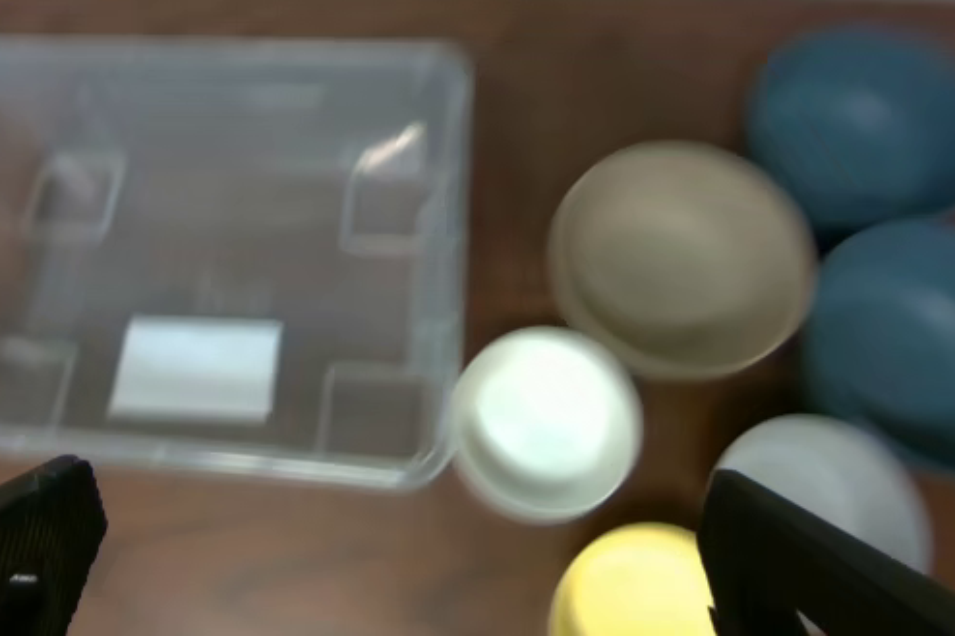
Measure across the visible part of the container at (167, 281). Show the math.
Real size ≈ 30.2 cm
Opposite edges: (113, 460), (145, 40)
Size in pixels = sqrt((145 - 113)^2 + (460 - 40)^2) = 421 px
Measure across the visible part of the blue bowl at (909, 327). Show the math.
Real size ≈ 15.8 cm
Opposite edges: (908, 223), (908, 455)
Size in pixels = 455 - 223 = 232 px
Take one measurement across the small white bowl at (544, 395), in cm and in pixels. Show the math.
Real size ≈ 12.8 cm
Opposite edges: (546, 327), (546, 522)
Size in pixels = 522 - 327 = 195 px
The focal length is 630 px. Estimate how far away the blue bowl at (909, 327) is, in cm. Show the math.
Depth = focal length * real size / size in pixels = 630 * 15.8 / 232 = 42.9 cm
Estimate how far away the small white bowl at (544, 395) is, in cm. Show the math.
Depth = focal length * real size / size in pixels = 630 * 12.8 / 195 = 41.4 cm
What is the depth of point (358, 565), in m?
0.427
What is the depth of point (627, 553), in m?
0.409
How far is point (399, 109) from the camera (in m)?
0.461
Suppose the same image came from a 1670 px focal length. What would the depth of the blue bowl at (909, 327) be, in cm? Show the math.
Depth = focal length * real size / size in pixels = 1670 * 15.8 / 232 = 113.7 cm
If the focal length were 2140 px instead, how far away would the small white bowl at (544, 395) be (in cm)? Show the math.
Depth = focal length * real size / size in pixels = 2140 * 12.8 / 195 = 140.5 cm
